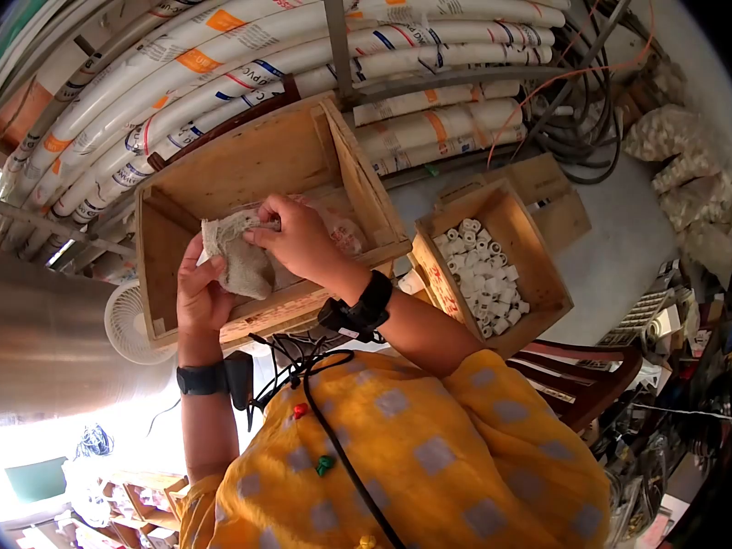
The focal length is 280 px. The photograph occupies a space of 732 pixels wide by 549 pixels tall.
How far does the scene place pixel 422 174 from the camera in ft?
4.473

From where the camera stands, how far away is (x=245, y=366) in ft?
1.030

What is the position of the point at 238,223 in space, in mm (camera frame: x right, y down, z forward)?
(-145, -58, 295)

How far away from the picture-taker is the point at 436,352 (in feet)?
1.007

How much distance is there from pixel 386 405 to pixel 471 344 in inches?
5.81

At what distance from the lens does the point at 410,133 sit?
1.082 metres

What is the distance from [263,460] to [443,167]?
1.412m

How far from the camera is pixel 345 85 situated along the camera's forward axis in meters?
0.610

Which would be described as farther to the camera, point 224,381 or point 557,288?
point 557,288

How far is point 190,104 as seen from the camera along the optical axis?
50.3 cm

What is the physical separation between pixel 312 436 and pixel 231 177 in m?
0.489

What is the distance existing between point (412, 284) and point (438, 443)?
684mm

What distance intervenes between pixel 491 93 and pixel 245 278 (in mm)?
1158

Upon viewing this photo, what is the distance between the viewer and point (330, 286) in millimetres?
296

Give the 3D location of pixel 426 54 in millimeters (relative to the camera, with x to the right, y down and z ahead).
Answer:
(182, -615, 602)

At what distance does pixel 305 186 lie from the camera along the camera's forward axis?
25.03 inches

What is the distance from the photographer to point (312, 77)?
1.936ft

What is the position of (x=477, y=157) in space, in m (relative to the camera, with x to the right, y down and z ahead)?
(0.571, -0.586, 1.261)

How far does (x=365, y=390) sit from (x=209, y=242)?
23.0 centimetres
